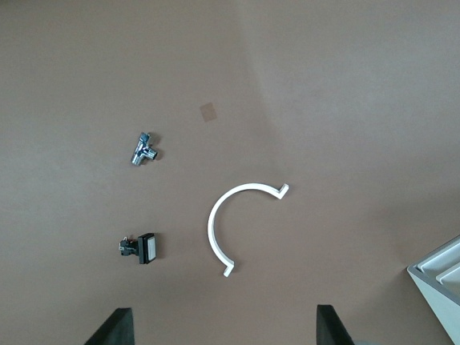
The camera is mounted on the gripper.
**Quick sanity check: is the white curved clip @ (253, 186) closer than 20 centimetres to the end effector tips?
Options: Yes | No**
No

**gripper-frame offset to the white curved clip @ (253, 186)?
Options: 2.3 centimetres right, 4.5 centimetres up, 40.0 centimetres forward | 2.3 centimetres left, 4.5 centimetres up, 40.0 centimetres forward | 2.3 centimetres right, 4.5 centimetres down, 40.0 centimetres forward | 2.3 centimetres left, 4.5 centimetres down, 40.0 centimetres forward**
2.3 centimetres right, 4.5 centimetres up, 40.0 centimetres forward

